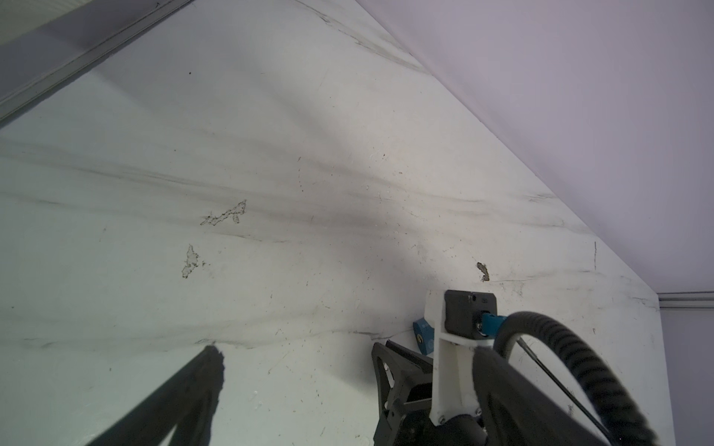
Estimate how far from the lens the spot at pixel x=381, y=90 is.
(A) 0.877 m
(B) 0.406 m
B
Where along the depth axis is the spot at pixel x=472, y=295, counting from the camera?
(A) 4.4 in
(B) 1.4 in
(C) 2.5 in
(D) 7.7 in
D
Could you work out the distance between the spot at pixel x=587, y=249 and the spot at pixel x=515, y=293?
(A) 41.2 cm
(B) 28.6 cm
B
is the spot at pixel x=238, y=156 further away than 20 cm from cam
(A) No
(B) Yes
B
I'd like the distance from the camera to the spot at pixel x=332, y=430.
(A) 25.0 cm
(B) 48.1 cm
A
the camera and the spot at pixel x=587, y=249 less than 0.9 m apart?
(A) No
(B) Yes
B
